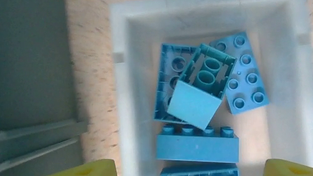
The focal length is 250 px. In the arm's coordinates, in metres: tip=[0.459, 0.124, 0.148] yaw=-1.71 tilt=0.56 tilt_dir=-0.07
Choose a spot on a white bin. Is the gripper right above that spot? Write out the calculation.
White bin: pixel (127, 115)
Spot straight below the gripper: (195, 137)
Error right in the picture ≈ -0.040 m
Error up in the picture ≈ 0.019 m
Picture right, in the arm's axes = (cos(yaw), sin(yaw)) = (cos(-1.71), sin(-1.71)) = (-0.139, -0.990)
Picture up, in the arm's axes = (-sin(yaw), cos(yaw)) = (0.990, -0.139)
Move = error right × picture right + error up × picture up = -0.040 × (-0.139, -0.990) + 0.019 × (0.990, -0.139) = (0.024, 0.037) m
New position = tip + move = (0.459, 0.124) + (0.024, 0.037) = (0.483, 0.161) m
Distance to move = √(0.024² + 0.037²) = 0.044 m
Lined up (within 0.02 m)? 0.044 ≥ 0.02, so no
